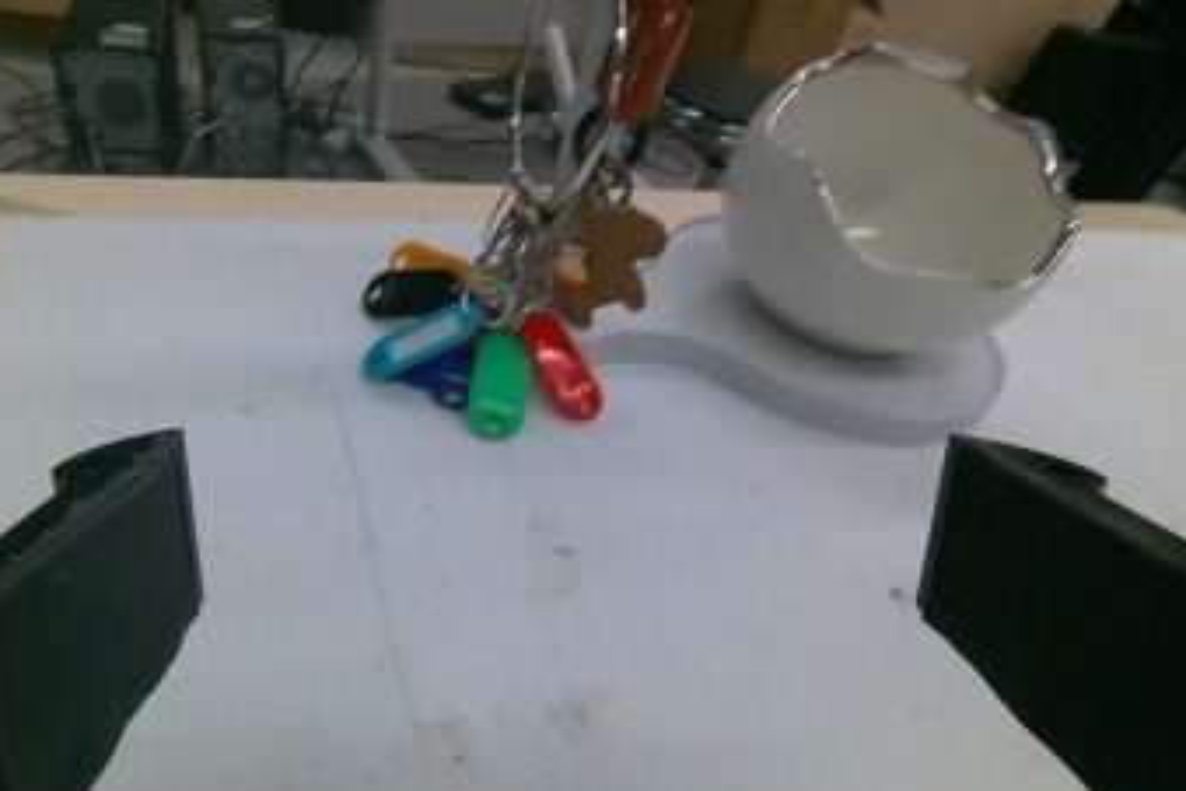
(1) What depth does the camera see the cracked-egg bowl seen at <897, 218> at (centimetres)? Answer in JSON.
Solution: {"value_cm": 37.3}
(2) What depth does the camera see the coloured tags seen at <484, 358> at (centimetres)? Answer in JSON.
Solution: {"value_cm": 28.9}
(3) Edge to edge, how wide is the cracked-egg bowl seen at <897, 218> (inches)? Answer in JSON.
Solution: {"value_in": 5.1}
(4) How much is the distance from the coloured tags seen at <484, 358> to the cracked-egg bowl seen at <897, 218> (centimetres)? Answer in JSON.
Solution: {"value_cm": 23.3}
